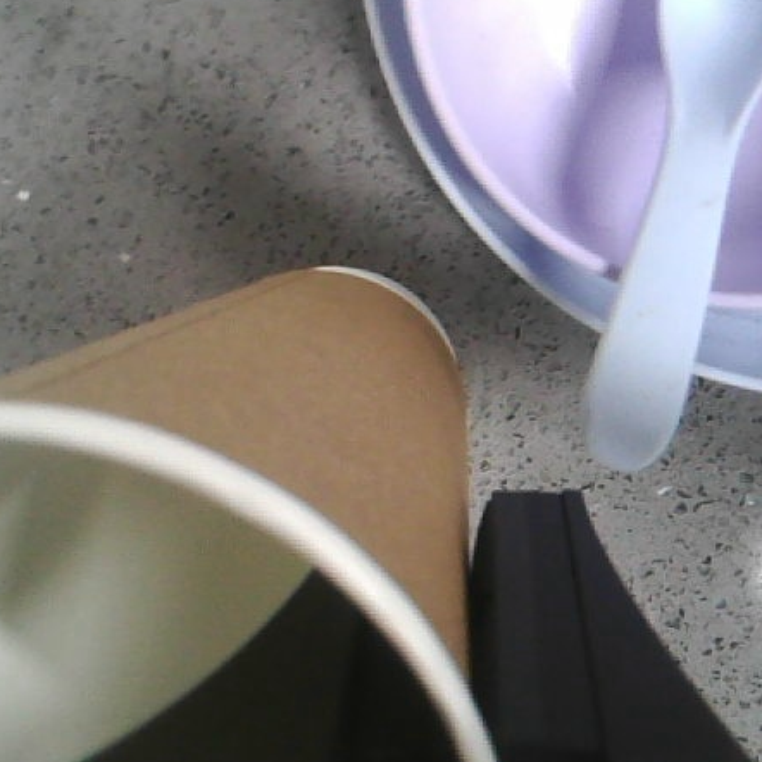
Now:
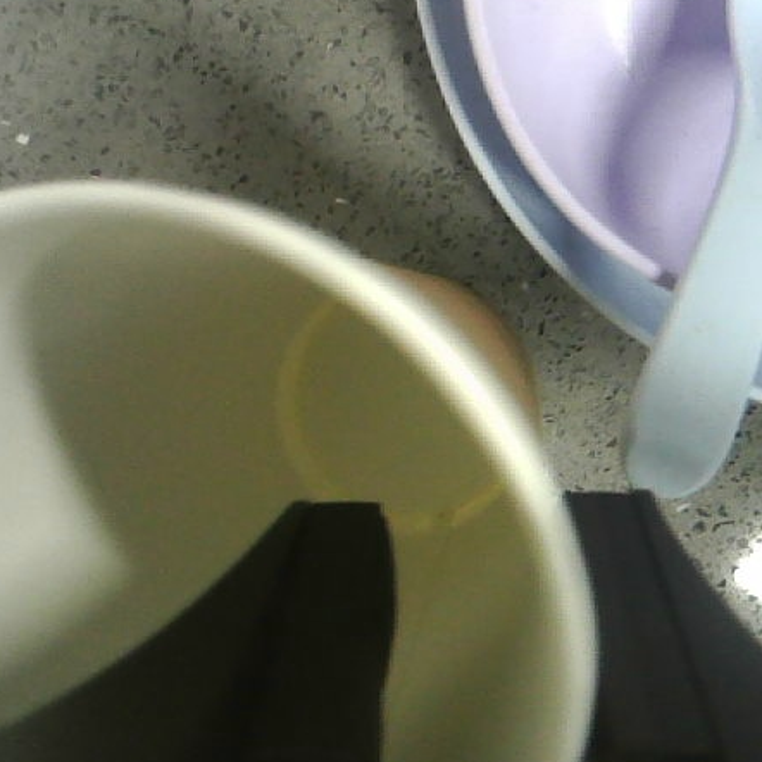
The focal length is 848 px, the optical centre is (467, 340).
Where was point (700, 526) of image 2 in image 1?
[682, 507]
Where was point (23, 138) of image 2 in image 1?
[23, 194]
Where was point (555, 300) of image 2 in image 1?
[528, 305]
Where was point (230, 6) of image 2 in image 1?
[206, 57]
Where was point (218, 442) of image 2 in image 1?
hidden
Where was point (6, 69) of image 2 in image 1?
[4, 132]
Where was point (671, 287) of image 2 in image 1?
[616, 278]
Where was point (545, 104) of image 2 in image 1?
[496, 123]
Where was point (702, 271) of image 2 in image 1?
[643, 262]
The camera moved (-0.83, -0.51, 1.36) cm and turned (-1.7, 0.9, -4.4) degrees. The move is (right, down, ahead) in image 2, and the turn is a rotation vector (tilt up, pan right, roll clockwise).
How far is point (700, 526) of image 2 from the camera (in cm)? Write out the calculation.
In image 1: (682, 507)
Lens distortion: small
Corrected for the turn = (682, 507) rotated by (1.7, -0.9, 4.4) degrees = (654, 496)
Parallax in x = 654 - 700 = -46 px
Pixels from centre = 654 - 467 = 187 px
Depth = (focal length * move right - pixels from centre * move ahead) / parallax = (848 * (-0.83) - 187 * 1.36) / (-46) = (-703.84 - 254.32) / (-46) = -958.16 / (-46) = 20.8 cm
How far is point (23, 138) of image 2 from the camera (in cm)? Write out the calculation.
In image 1: (23, 194)
Lens distortion: small
Corrected for the turn = (23, 194) rotated by (1.7, -0.9, 4.4) degrees = (17, 132)
Parallax in x = 17 - 23 = -6 px, too small to triangulate
Depth: about 22.6 cm
